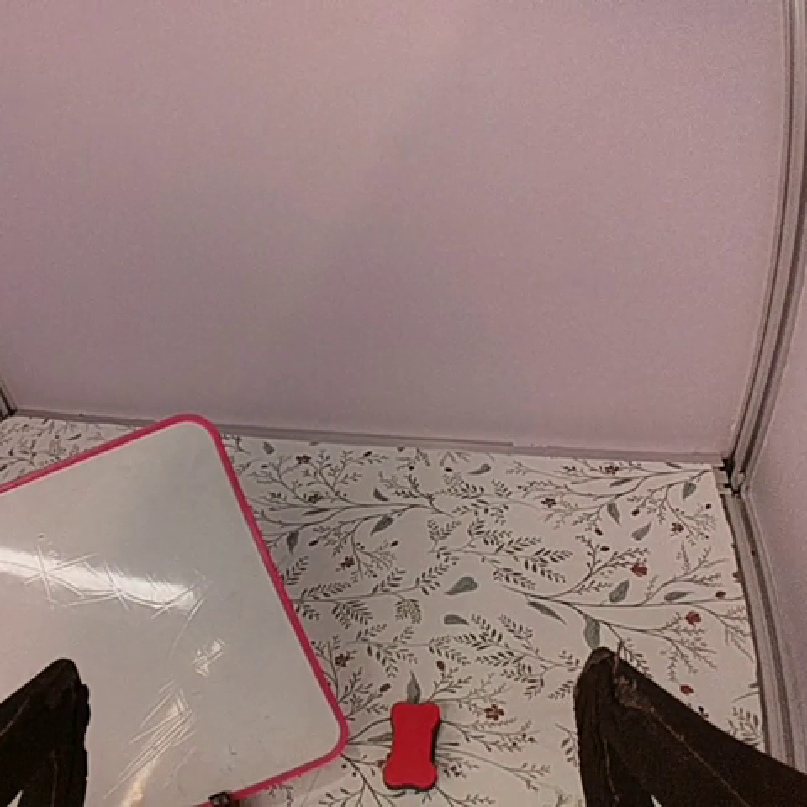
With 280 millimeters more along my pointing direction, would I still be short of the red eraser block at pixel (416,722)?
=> No
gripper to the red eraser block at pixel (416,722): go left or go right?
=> Hmm, right.
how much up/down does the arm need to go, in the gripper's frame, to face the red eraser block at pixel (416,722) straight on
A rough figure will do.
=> Move 292 millimeters down.
